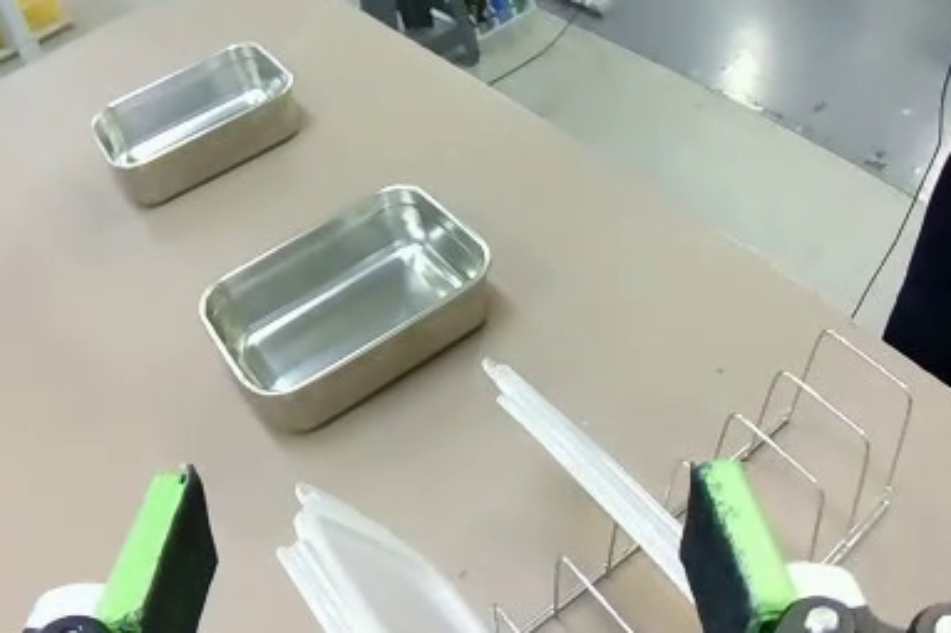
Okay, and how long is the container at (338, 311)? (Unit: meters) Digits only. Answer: 0.191
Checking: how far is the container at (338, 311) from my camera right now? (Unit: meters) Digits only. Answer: 0.658
